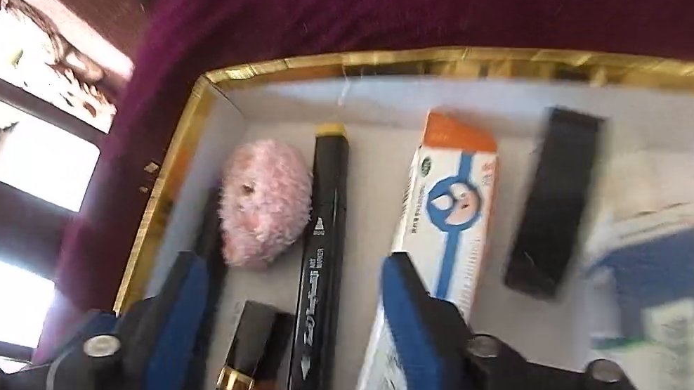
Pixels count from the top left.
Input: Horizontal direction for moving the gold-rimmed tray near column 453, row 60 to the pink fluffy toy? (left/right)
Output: Left
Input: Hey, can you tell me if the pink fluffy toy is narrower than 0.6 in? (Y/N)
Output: N
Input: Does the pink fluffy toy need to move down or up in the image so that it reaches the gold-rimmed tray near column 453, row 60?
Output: Up
